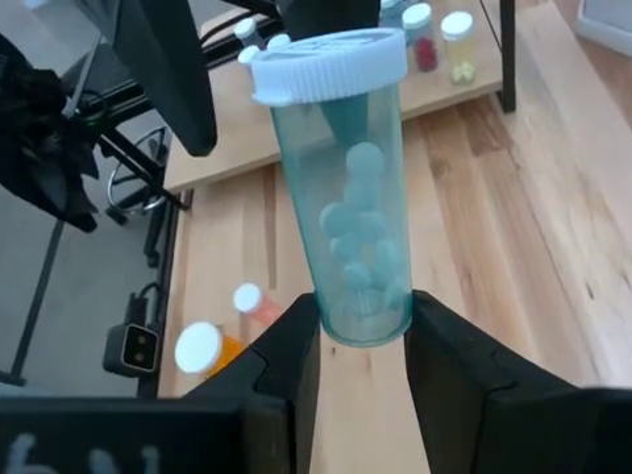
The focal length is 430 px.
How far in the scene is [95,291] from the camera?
178.8 cm

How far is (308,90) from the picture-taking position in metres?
0.070

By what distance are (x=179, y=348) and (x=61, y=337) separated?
1.682 meters

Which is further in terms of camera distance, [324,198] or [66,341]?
[66,341]

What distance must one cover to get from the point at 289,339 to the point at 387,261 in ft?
0.097

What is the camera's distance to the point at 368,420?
0.347 meters

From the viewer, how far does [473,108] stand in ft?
1.475

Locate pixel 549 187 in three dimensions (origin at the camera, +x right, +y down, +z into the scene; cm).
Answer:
(20.9, -4.4, 37.7)

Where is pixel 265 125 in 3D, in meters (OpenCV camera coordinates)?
(-0.059, -0.131, 0.501)

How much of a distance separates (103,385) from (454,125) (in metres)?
1.563

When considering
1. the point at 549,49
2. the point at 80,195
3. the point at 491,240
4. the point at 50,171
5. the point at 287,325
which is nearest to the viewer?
the point at 287,325

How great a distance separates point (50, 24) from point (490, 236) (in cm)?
394.8

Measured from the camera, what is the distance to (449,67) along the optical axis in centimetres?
42.4

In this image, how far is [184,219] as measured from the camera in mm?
550

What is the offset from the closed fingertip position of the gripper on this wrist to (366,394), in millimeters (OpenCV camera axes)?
(32, 114, 248)

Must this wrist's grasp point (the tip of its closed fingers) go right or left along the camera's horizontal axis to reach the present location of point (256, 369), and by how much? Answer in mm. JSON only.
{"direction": "left", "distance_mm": 20}

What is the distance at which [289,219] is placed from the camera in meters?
0.480

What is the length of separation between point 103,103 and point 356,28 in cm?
74.6

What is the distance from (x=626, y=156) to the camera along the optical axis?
0.362 meters

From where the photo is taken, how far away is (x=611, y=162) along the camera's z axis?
14.37 inches

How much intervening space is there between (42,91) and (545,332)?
77.0cm

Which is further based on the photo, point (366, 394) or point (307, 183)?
point (366, 394)

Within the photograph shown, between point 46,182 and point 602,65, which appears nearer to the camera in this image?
point 602,65

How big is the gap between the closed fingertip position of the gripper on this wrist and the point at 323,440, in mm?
287

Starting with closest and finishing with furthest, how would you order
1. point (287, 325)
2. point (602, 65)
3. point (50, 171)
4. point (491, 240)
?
1. point (287, 325)
2. point (491, 240)
3. point (602, 65)
4. point (50, 171)

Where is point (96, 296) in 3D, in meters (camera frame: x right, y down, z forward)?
(-0.913, 0.249, 1.767)

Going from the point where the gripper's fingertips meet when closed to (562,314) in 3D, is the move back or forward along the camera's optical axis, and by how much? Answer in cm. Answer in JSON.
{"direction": "forward", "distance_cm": 21.7}
